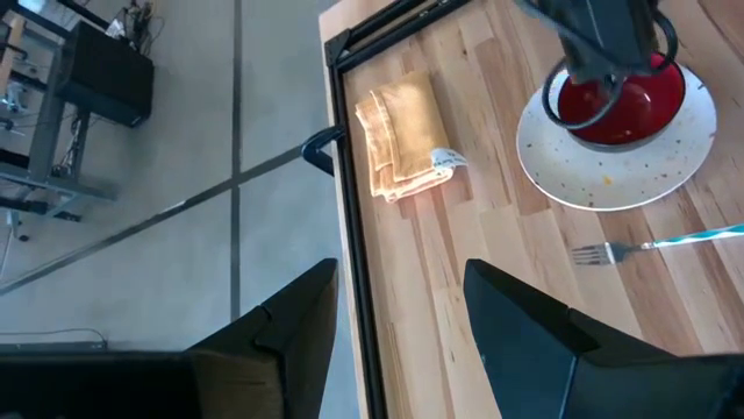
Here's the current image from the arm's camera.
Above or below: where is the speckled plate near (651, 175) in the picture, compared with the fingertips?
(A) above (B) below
A
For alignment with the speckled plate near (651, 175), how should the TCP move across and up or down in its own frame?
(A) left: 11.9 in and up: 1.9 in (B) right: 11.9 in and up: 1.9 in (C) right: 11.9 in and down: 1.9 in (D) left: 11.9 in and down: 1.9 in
C
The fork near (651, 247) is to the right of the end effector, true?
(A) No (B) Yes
B
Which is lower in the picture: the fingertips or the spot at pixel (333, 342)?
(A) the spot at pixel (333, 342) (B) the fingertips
A
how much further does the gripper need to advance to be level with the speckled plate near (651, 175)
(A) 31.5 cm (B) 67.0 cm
A
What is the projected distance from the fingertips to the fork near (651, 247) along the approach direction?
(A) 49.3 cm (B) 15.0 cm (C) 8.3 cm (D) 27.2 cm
D
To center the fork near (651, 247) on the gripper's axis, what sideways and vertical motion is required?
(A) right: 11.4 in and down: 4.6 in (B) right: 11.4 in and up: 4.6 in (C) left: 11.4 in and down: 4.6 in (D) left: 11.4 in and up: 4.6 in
A
